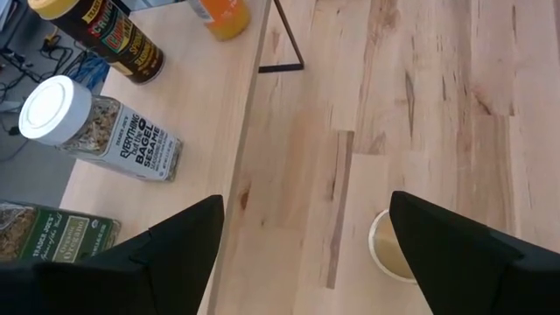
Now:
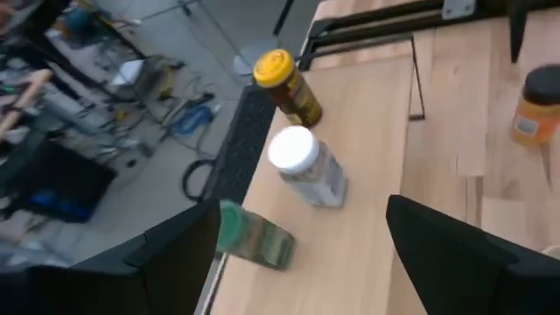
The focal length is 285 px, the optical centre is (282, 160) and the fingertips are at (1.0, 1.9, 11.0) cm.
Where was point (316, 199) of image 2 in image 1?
[131, 172]
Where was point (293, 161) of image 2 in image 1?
[48, 128]
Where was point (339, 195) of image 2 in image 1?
[164, 165]
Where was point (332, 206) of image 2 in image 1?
[155, 179]
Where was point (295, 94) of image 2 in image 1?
[102, 33]
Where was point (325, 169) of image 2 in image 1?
[115, 134]
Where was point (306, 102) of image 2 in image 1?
[128, 45]
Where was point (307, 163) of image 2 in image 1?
[69, 128]
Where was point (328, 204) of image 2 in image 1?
[149, 177]
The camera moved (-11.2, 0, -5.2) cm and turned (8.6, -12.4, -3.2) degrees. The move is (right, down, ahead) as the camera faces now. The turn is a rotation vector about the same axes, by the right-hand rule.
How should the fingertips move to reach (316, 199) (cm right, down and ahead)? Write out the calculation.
Same point in image 1: (131, 172)
Lens distortion: small
Corrected for the turn = (131, 172) rotated by (-8.6, 12.4, 3.2) degrees = (200, 206)
Parallax in x = 200 - 316 = -116 px
Pixels from centre = 200 - 282 = -82 px
Depth = (focal length * move right - pixels from centre * move ahead) / parallax = (285 * (-11.2) - (-82) * (-5.2)) / (-116) = (-3192 - 426.4) / (-116) = -3618.4 / (-116) = 31.2 cm
Right of the camera = (x - centre x) * depth / focal length = (316 - 282) * 31.2 / 285 = 3.7 cm
Down from the camera = (y - centre y) * depth / focal length = (199 - 160) * 31.2 / 285 = 4.3 cm
Offset = (right, down, depth) - fingertips = (3.7, 4.3, 31.2) - (1.0, 1.9, 11.0) = (2.7, 2.4, 20.2) cm
Between the fingers? no
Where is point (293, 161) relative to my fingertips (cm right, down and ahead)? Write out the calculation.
Same point in image 1: (48, 128)
Lens distortion: small
Corrected for the turn = (48, 128) rotated by (-8.6, 12.4, 3.2) degrees = (139, 163)
Parallax in x = 139 - 293 = -154 px
Pixels from centre = 139 - 282 = -143 px
Depth = (focal length * move right - pixels from centre * move ahead) / parallax = (285 * (-11.2) - (-143) * (-5.2)) / (-154) = (-3192 - 743.6) / (-154) = -3935.6 / (-154) = 25.6 cm
Right of the camera = (x - centre x) * depth / focal length = (293 - 282) * 25.6 / 285 = 1.0 cm
Down from the camera = (y - centre y) * depth / focal length = (161 - 160) * 25.6 / 285 = 0.1 cm
Offset = (right, down, depth) - fingertips = (1.0, 0.1, 25.6) - (1.0, 1.9, 11.0) = (0.0, -1.8, 14.6) cm
Between the fingers? no
